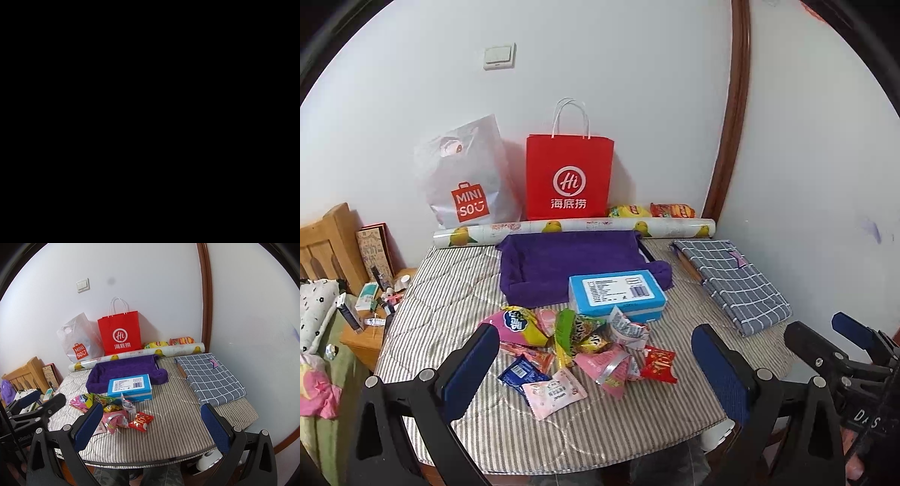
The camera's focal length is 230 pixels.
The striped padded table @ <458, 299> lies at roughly 39.5 cm from the camera.
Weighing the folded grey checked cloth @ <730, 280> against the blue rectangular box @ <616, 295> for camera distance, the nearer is the blue rectangular box.
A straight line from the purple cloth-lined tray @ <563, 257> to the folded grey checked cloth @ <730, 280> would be 42.0 cm long.
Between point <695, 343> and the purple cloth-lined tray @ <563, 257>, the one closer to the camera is point <695, 343>.
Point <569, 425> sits 24.0 cm from the camera.
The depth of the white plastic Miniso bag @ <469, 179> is 47.2 cm.
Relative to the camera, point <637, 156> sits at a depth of 69.1 cm.
